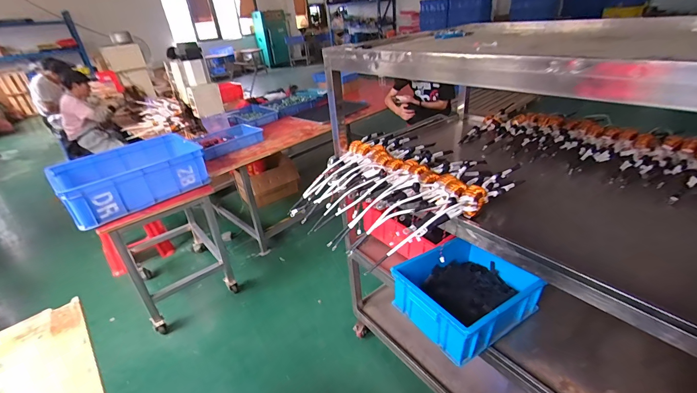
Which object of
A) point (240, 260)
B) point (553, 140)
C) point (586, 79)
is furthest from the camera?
point (240, 260)

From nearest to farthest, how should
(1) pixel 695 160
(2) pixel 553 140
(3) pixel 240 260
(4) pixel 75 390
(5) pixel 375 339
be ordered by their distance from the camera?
(4) pixel 75 390 < (1) pixel 695 160 < (2) pixel 553 140 < (5) pixel 375 339 < (3) pixel 240 260

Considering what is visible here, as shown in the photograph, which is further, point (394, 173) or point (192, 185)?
point (192, 185)

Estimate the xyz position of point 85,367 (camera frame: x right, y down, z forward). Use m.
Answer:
(-0.648, 0.420, 0.791)

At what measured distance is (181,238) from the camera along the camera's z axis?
230.5 cm

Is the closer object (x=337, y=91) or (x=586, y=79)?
(x=586, y=79)

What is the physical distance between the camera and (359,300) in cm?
157.1

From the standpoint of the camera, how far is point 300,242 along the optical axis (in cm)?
240.3

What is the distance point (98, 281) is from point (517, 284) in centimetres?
243.0

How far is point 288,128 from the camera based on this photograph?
7.599 ft

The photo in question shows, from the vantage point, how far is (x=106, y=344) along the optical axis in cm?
166.0

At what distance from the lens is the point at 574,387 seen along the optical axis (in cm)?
82.0

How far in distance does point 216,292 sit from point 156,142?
94.3 centimetres

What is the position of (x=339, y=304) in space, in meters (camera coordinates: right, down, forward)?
(-0.048, 0.597, 1.779)

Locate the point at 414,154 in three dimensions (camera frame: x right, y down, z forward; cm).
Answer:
(23.1, -14.6, 113.0)

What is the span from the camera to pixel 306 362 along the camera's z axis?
1510 millimetres

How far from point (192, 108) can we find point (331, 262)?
1341mm

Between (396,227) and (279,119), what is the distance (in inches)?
60.87

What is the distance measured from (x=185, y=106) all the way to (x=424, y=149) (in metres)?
1.685

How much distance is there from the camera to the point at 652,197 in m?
0.848

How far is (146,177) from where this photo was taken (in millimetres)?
1422

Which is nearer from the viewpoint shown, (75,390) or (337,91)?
(75,390)

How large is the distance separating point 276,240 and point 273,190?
16.79 inches
